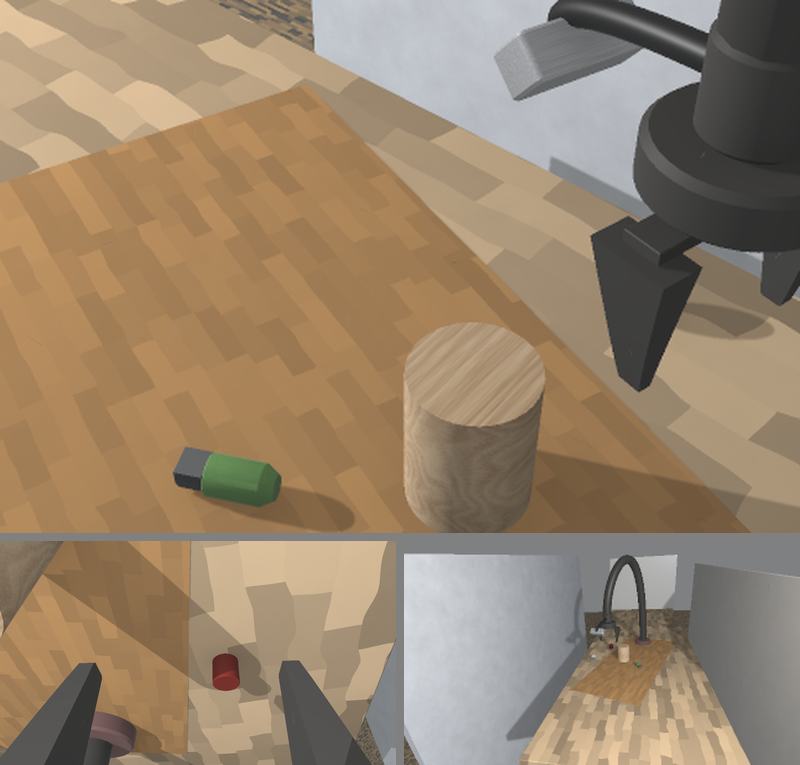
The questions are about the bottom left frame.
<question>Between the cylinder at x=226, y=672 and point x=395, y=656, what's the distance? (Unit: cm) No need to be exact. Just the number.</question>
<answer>86</answer>
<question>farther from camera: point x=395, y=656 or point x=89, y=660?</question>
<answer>point x=395, y=656</answer>
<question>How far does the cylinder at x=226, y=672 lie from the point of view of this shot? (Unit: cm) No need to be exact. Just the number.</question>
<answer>22</answer>
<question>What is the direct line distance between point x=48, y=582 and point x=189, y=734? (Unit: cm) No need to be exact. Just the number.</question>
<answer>24</answer>
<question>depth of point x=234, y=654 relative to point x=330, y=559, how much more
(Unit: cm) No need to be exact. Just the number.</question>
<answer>7</answer>
